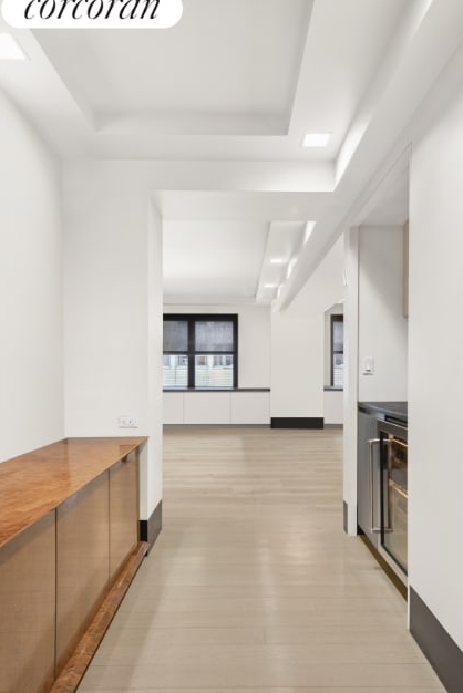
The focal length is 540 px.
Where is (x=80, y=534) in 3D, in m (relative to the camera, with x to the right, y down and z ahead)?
(-0.61, 0.76, 2.17)

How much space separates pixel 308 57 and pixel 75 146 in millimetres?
1609

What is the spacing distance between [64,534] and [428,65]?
2.25m

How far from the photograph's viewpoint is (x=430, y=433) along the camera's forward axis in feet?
7.31

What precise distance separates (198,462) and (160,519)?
305cm

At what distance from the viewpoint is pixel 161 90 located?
297 centimetres

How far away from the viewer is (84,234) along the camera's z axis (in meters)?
3.61

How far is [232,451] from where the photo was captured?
316 inches

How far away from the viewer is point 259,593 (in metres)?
2.93

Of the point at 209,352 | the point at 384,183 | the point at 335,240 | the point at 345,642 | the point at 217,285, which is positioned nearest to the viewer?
the point at 345,642

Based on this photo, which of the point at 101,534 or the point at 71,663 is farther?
the point at 101,534

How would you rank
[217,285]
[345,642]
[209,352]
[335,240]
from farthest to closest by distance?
[209,352] → [217,285] → [335,240] → [345,642]

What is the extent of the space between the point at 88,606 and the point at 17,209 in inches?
76.8

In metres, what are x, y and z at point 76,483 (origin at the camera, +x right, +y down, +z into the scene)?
(-0.61, 0.55, 2.14)

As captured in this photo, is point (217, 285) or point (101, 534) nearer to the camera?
point (101, 534)

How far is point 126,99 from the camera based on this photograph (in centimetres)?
306

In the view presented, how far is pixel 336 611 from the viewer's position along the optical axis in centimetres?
269

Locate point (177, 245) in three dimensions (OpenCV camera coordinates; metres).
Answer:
(-0.67, -1.26, 6.85)

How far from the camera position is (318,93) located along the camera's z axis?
2678 millimetres

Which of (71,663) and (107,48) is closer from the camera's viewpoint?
(71,663)

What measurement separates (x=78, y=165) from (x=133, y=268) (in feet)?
2.41

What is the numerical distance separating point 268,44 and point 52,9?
110 centimetres

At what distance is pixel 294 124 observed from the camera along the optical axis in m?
3.06
